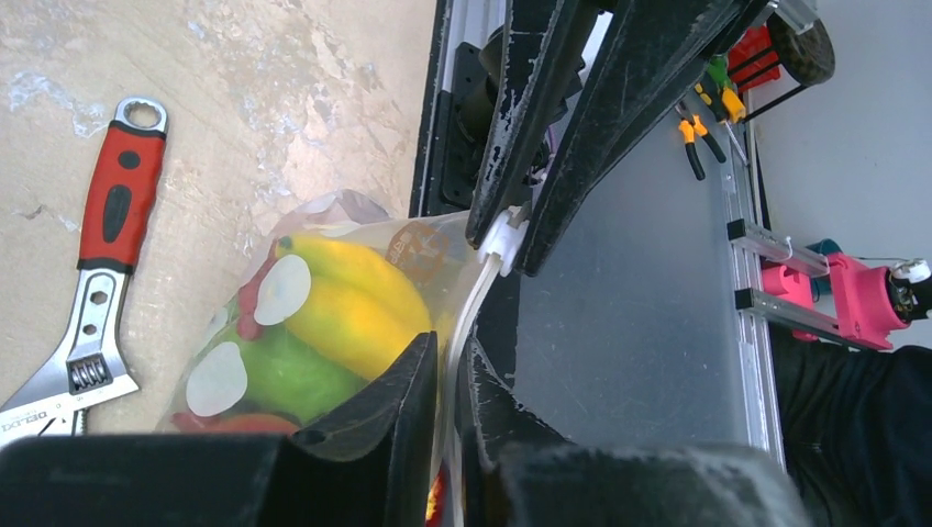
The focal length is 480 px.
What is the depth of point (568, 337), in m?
0.508
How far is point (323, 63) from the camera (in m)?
0.443
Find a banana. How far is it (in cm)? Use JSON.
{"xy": [357, 334], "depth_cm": 17.8}
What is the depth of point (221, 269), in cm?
35.2
